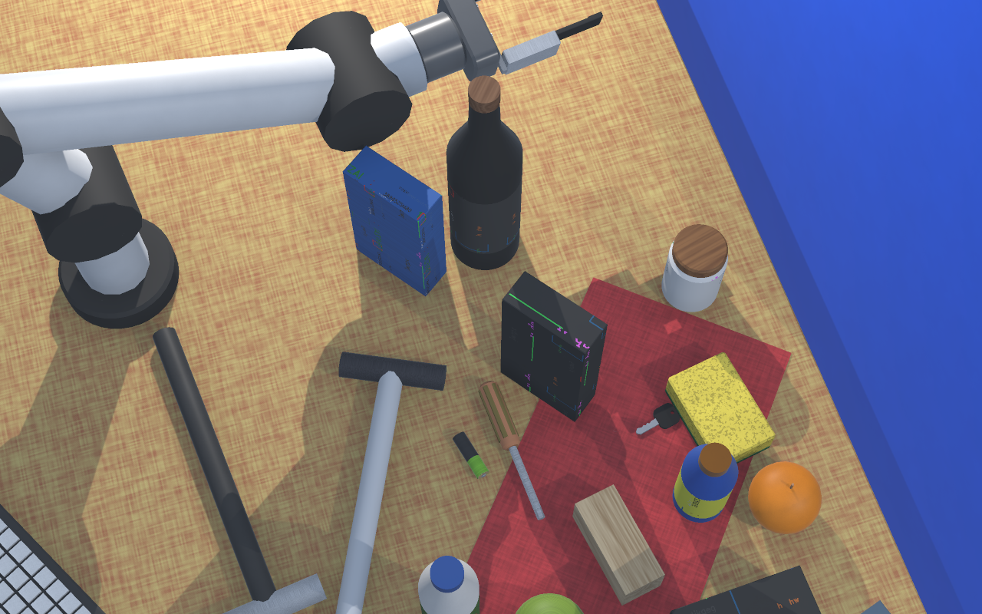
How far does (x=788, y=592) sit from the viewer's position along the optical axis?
1.40m

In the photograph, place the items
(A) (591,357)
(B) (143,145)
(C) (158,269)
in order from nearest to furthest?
(A) (591,357) < (C) (158,269) < (B) (143,145)

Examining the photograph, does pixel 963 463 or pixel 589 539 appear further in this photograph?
pixel 963 463

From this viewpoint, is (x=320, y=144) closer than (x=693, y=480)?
No

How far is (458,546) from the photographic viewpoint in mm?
1496

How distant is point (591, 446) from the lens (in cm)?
153.8

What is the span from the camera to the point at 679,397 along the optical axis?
5.005 feet

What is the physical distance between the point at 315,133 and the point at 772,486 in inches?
25.60

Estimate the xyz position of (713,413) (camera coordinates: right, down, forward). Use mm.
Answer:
(226, 108, 1517)

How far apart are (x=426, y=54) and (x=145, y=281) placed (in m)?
0.39

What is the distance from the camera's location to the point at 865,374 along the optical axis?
1.95 meters

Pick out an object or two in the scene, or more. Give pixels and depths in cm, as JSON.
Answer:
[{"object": "jar", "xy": [695, 268], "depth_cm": 151.4}]

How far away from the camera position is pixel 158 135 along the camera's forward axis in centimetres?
135.6

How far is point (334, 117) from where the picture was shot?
4.676 feet

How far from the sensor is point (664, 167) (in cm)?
167.7

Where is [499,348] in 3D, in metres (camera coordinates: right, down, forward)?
(0.009, 0.044, 1.586)

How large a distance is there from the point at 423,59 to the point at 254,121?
0.18m

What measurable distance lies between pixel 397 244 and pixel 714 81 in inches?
33.11
